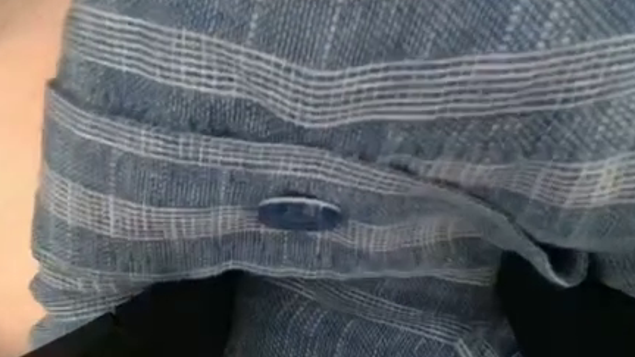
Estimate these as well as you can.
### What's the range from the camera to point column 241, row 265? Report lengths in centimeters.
about 8.9 cm

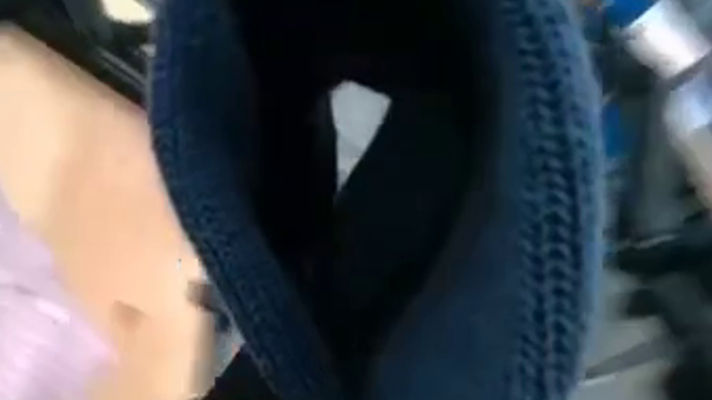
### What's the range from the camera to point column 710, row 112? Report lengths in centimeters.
about 502.1 cm

